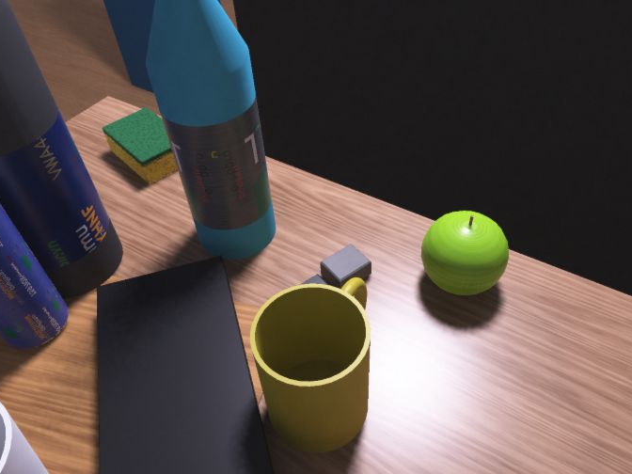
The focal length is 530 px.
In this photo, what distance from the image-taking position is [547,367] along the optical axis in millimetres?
411

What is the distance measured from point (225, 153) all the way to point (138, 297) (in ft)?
0.455

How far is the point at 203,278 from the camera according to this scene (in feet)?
1.485

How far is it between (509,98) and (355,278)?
0.454 metres

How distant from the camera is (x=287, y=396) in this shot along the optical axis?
1.055 feet

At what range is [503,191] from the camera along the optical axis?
0.808m

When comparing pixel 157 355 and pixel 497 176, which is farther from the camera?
pixel 497 176

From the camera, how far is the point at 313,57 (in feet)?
2.792

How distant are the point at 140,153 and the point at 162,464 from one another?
33.9 centimetres

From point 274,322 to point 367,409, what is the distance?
9.8cm

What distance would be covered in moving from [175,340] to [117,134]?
29.4 centimetres

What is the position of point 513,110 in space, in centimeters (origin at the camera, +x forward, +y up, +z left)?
(71.4, 17.1, -26.7)

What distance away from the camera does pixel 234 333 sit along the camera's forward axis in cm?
41.3

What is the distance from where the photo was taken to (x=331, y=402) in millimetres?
325

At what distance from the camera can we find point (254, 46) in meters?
0.908

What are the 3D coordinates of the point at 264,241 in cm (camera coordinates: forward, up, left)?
(50.9, -0.4, 4.9)

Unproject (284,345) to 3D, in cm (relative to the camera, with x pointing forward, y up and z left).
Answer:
(39.2, -8.0, 2.3)

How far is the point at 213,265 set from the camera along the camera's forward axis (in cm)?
46.2

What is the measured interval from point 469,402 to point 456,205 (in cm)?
53.0
